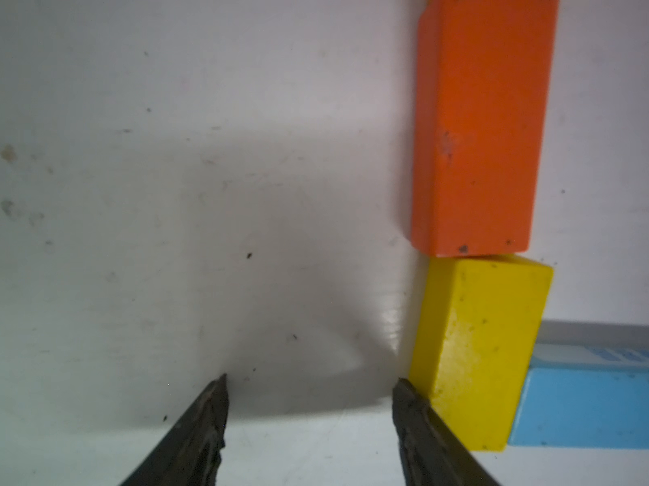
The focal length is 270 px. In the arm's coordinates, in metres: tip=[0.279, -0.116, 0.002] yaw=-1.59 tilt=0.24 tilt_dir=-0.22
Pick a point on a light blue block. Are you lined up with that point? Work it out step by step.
Light blue block: at (602, 397)
Going straight down, the gripper lands at: (312, 390)
Error right in the image ≈ 0.091 m
Error up in the image ≈ 0.006 m (measured in the arm's xy plane; from this camera angle, the point appears below the landing spot)
Image right, in the arm's axes = (cos(yaw), sin(yaw)) = (cos(-1.59), sin(-1.59)) = (-0.019, -1.000)
Image up, in the arm's axes = (-sin(yaw), cos(yaw)) = (1.000, -0.019)
Move = error right × image right + error up × image up = 0.091 × (-0.019, -1.000) + 0.006 × (1.000, -0.019) = (0.004, -0.091) m
Goal = tip + move = (0.279, -0.116) + (0.004, -0.091) = (0.283, -0.207) m
Distance to move = √(0.004² + (-0.091)²) = 0.091 m
Lined up (within 0.02 m)? 0.091 ≥ 0.02, so no
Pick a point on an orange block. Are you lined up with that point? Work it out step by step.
Orange block: at (485, 41)
Going straight down, the gripper lands at: (312, 390)
Error right in the image ≈ 0.039 m
Error up in the image ≈ 0.098 m
Image right, in the arm's axes = (cos(yaw), sin(yaw)) = (cos(-1.59), sin(-1.59)) = (-0.019, -1.000)
Image up, in the arm's axes = (-sin(yaw), cos(yaw)) = (1.000, -0.019)
Move = error right × image right + error up × image up = 0.039 × (-0.019, -1.000) + 0.098 × (1.000, -0.019) = (0.097, -0.041) m
Goal = tip + move = (0.279, -0.116) + (0.097, -0.041) = (0.376, -0.157) m
Distance to move = √(0.097² + (-0.041)²) = 0.105 m
Lined up (within 0.02 m)? 0.105 ≥ 0.02, so no
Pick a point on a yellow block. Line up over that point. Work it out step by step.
Yellow block: at (485, 294)
Going straight down, the gripper lands at: (312, 390)
Error right in the image ≈ 0.047 m
Error up in the image ≈ 0.040 m
Image right, in the arm's axes = (cos(yaw), sin(yaw)) = (cos(-1.59), sin(-1.59)) = (-0.019, -1.000)
Image up, in the arm's axes = (-sin(yaw), cos(yaw)) = (1.000, -0.019)
Move = error right × image right + error up × image up = 0.047 × (-0.019, -1.000) + 0.040 × (1.000, -0.019) = (0.039, -0.048) m
Goal = tip + move = (0.279, -0.116) + (0.039, -0.048) = (0.318, -0.164) m
Distance to move = √(0.039² + (-0.048)²) = 0.062 m
Lined up before the move (within 0.02 m)? 0.062 ≥ 0.02, so no
